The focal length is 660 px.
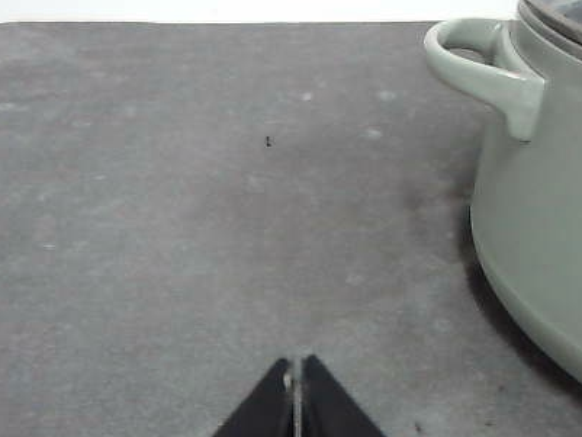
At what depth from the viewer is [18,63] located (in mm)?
628

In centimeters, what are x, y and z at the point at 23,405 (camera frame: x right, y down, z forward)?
(-11.0, 7.7, 27.5)

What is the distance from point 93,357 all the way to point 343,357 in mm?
112

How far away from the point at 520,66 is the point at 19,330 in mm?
249

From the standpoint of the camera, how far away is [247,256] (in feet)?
1.18

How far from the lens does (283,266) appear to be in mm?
353

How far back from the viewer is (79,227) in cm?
38.6

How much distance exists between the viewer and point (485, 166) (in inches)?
11.70

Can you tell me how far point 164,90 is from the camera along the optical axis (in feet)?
1.85

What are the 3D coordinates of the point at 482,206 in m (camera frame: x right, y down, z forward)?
(0.089, -0.005, 0.303)

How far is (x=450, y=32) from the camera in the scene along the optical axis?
0.941ft

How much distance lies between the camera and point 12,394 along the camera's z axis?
0.28m

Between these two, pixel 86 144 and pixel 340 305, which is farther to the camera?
pixel 86 144

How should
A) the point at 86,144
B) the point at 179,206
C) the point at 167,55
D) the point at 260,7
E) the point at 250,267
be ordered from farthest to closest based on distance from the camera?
1. the point at 260,7
2. the point at 167,55
3. the point at 86,144
4. the point at 179,206
5. the point at 250,267

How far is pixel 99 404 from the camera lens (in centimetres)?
27.5

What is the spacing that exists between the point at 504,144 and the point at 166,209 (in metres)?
0.21

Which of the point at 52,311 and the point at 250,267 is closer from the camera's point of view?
the point at 52,311

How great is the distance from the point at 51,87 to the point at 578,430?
0.49 metres

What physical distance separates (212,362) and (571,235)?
0.520 feet

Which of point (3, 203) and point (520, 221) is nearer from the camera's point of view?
point (520, 221)

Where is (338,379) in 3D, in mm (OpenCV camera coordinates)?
(21, 69, 283)

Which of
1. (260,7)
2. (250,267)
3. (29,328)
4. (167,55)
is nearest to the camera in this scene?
(29,328)

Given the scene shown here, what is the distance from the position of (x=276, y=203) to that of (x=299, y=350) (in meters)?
0.13
